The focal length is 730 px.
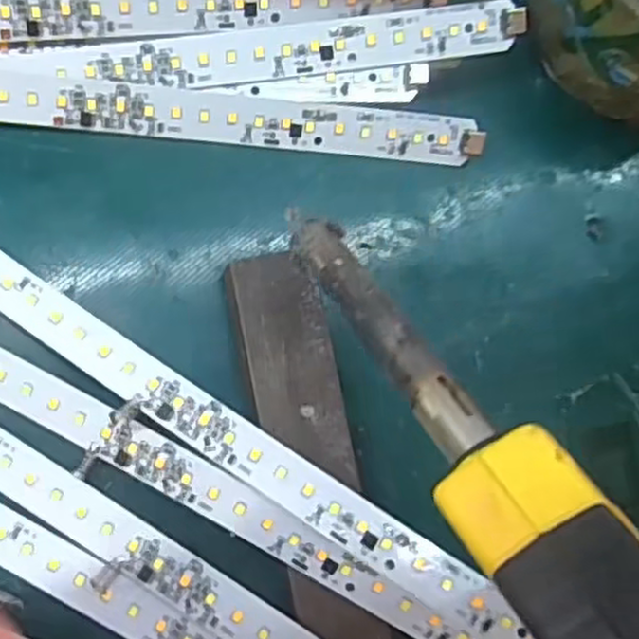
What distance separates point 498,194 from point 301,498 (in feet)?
0.470

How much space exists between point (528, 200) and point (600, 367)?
2.74 inches

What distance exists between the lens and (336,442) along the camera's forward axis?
246 millimetres

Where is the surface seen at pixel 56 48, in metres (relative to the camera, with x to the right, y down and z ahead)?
(-0.093, -0.095, 0.253)

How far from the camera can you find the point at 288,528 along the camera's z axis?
0.232 m

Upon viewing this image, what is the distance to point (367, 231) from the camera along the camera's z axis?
0.915 feet

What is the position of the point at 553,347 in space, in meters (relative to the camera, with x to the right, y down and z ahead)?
(0.086, 0.012, 0.290)

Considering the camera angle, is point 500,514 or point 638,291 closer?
point 500,514

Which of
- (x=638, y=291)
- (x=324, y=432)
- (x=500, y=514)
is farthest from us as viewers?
(x=638, y=291)

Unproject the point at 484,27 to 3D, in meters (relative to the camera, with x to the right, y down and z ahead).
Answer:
(0.056, -0.103, 0.277)

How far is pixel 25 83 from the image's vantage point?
0.246m

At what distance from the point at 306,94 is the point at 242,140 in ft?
0.093

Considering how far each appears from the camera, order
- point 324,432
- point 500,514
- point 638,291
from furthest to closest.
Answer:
point 638,291 > point 324,432 > point 500,514

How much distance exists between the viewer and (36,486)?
0.225 meters

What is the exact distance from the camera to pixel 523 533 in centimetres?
14.9

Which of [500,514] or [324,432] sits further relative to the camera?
[324,432]

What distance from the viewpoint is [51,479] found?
0.226 m

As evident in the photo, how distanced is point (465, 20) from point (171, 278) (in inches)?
5.46

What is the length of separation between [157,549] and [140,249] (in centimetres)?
10.3

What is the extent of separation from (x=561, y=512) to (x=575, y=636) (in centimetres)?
2.3

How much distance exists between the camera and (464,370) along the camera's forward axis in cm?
28.0

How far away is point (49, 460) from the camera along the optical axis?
0.227 meters
